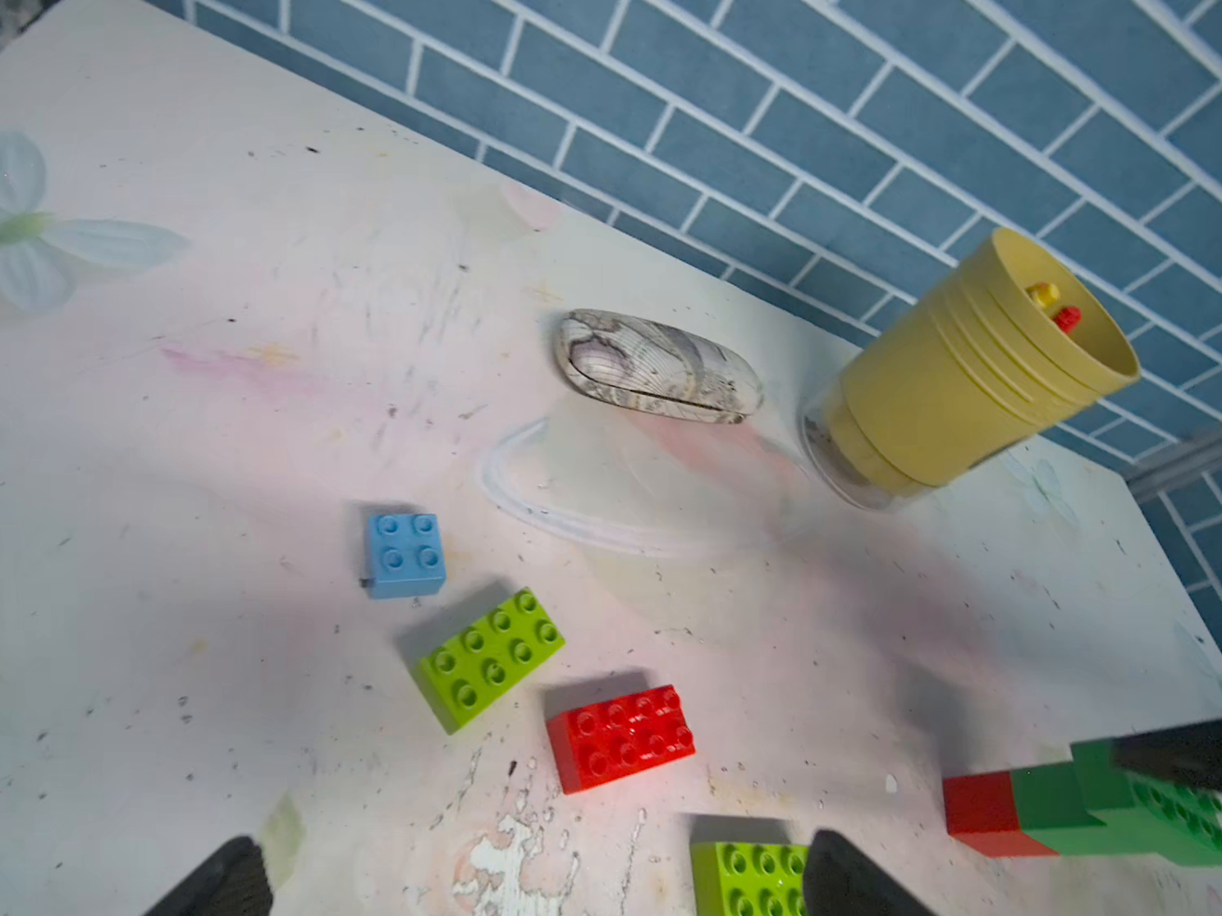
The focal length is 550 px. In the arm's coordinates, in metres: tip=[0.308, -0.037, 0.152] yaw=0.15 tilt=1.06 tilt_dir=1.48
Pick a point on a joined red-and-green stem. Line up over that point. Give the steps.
Joined red-and-green stem: at (1074, 806)
Going straight down, the gripper lands at: (382, 864)
Offset right in the picture ≈ 0.319 m
Offset up in the picture ≈ 0.024 m
Picture right, in the arm's axes = (cos(yaw), sin(yaw)) = (cos(0.15), sin(0.15)) = (0.989, 0.149)
Picture up, in the arm's axes = (-sin(yaw), cos(yaw)) = (-0.149, 0.989)
Move = offset right × picture right + offset up × picture up = 0.319 × (0.989, 0.149) + 0.024 × (-0.149, 0.989) = (0.312, 0.071) m
New position = tip + move = (0.308, -0.037) + (0.312, 0.071) = (0.620, 0.034) m
Length of the move = √(0.312² + 0.071²) = 0.320 m
Lined up before moving (within 0.02 m)? 0.320 ≥ 0.02, so no
